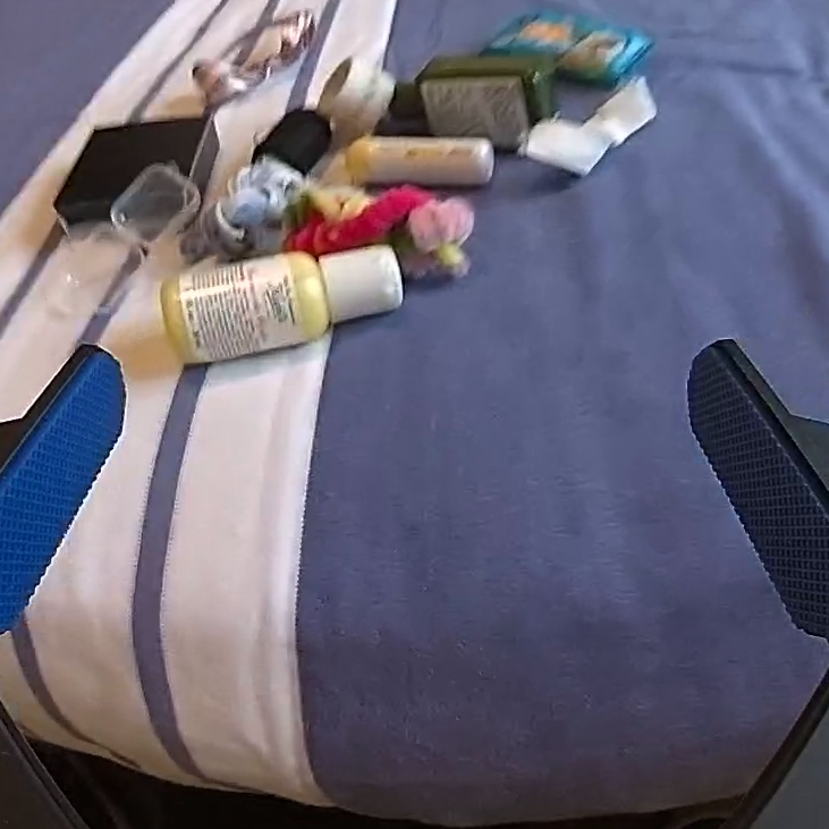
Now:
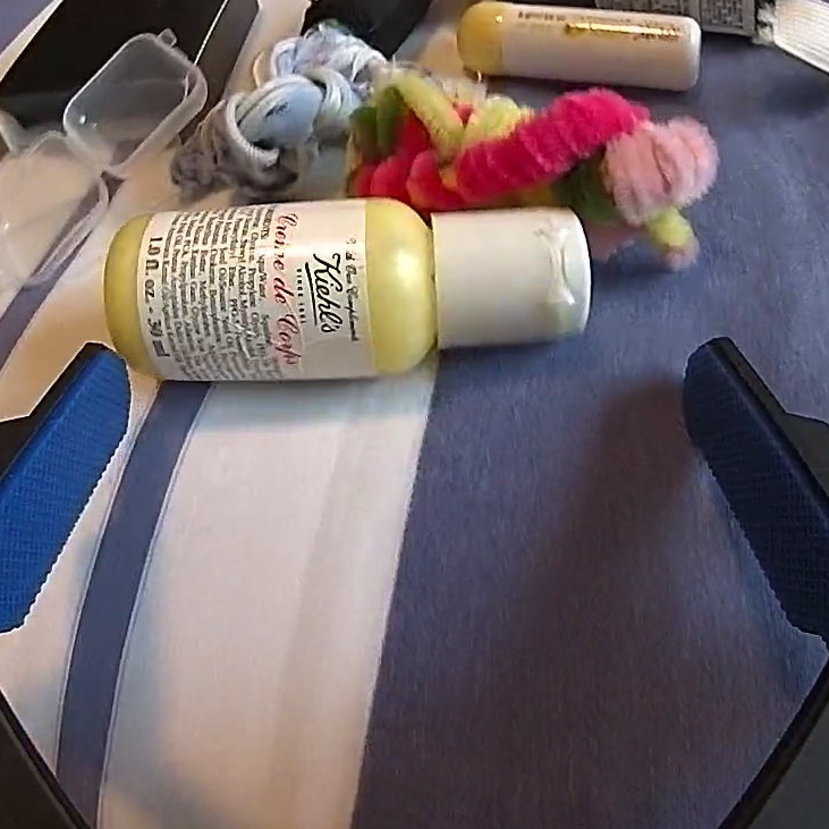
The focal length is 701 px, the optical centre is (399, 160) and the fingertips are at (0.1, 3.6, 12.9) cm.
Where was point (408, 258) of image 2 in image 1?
[312, 281]
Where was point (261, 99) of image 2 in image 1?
[233, 202]
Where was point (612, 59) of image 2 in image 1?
[433, 169]
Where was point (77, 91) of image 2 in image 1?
[116, 200]
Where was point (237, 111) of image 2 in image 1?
[221, 210]
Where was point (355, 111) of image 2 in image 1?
[285, 207]
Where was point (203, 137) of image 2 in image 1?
[201, 225]
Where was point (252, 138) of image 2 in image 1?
[231, 224]
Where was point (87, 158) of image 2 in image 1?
[127, 240]
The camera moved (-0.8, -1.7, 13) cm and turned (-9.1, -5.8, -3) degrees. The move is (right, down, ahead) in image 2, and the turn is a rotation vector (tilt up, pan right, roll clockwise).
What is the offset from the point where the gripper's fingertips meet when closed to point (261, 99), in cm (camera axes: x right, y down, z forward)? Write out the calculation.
In image 1: (233, 202)
Lens distortion: too large to triangulate
Estimated depth: about 15.3 cm
Right of the camera = (x - centre x) * depth / focal length = (261 - 399) * 15.3 / 701 = -3.0 cm
Down from the camera = (y - centre y) * depth / focal length = (99 - 160) * 15.3 / 701 = -1.3 cm
Offset = (right, down, depth) - fingertips = (-3.0, -1.3, 15.3) - (0.1, 3.6, 12.9) = (-3.1, -4.9, 2.4) cm
Would closing now pinch that exact spot? no
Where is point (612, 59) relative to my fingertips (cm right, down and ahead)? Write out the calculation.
In image 1: (433, 169)
Lens distortion: too large to triangulate
Estimated depth: about 17.5 cm
Right of the camera: about 5.6 cm
Down from the camera: about -2.6 cm
Offset = (right, down, depth) - fingertips = (5.6, -2.6, 17.5) - (0.1, 3.6, 12.9) = (5.5, -6.2, 4.6) cm
Would closing now pinch that exact spot? no
